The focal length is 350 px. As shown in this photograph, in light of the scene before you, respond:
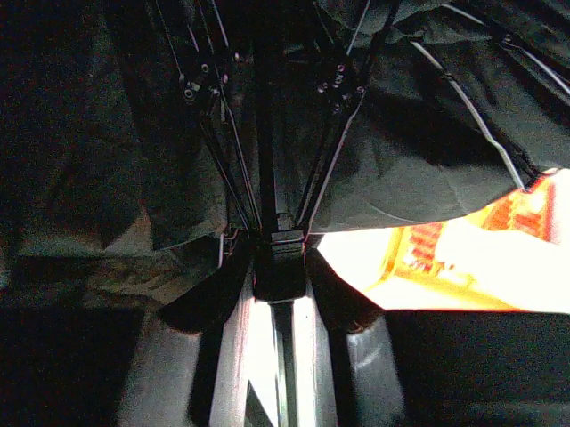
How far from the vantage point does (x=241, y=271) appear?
113 mm

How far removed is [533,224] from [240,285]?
55.7cm

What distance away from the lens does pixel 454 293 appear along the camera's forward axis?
447mm

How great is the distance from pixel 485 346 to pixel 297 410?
109 mm

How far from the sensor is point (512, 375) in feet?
0.098

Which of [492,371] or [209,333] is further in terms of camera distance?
[209,333]

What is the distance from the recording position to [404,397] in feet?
0.117

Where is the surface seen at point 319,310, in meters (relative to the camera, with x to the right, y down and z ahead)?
(0.008, 0.024, 0.085)

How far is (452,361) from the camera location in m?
0.031

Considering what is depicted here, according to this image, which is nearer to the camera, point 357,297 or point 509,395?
point 509,395

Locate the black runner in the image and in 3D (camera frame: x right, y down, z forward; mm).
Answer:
(278, 277), at (-3, 23, 125)

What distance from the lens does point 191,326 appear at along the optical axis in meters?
0.066

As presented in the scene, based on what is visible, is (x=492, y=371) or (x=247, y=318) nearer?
(x=492, y=371)

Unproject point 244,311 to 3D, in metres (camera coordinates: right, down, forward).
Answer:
(-0.013, 0.031, 0.109)

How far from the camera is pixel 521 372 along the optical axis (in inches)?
1.18

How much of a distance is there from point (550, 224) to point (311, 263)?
550 millimetres

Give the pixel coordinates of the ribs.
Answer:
[223, 160]

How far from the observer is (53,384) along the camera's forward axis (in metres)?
0.030

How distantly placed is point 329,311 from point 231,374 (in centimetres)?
3.0
